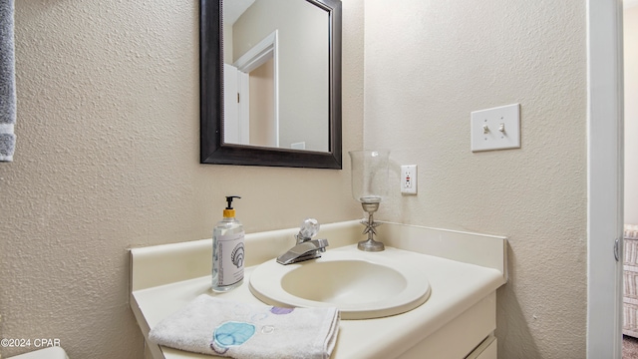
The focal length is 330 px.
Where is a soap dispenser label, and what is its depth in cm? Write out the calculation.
Pixel: (230, 258)
Endpoints: (229, 284), (231, 234)
Size in pixels = sqrt((231 - 229)^2 + (284 - 234)^2) = 50 px
Real size ≈ 10.3 cm
Distance from the camera = focal length * real size / size in pixels = 330 * 10.3 / 50 = 68.0 cm
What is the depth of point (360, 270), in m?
0.873
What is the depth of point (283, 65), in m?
0.949
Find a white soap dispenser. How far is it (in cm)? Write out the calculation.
Pixel: (227, 250)
Endpoints: (224, 291), (230, 195)
Size in pixels = sqrt((230 - 224)^2 + (291 - 195)^2) = 96 px
Real size ≈ 19.8 cm
Distance from the camera = focal length * real size / size in pixels = 330 * 19.8 / 96 = 68.1 cm
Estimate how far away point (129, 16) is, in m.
0.706
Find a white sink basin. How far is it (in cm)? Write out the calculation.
Pixel: (346, 282)
Endpoints: (250, 284), (428, 282)
Size in pixels = sqrt((428 - 250)^2 + (284 - 282)^2) = 178 px
Real size ≈ 43.6 cm
Distance from the camera = focal length * real size / size in pixels = 330 * 43.6 / 178 = 80.8 cm
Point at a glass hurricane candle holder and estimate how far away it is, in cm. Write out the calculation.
Pixel: (370, 189)
Endpoints: (369, 150), (370, 250)
Size in pixels = sqrt((370 - 369)^2 + (250 - 150)^2) = 100 px
Real size ≈ 31.6 cm
Distance from the camera = focal length * real size / size in pixels = 330 * 31.6 / 100 = 104.3 cm
